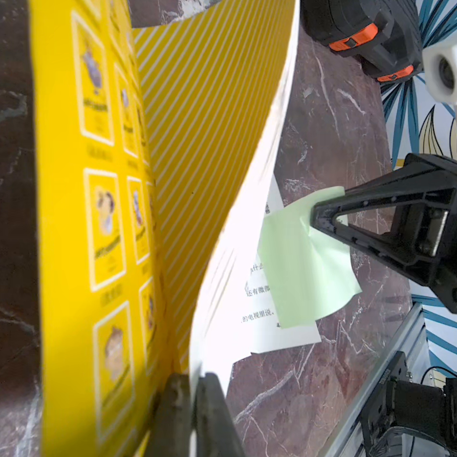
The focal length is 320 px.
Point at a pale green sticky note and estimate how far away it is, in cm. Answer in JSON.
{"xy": [304, 259], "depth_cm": 23.1}
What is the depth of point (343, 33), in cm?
40.4
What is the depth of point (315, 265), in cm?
22.9
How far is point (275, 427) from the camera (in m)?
0.278
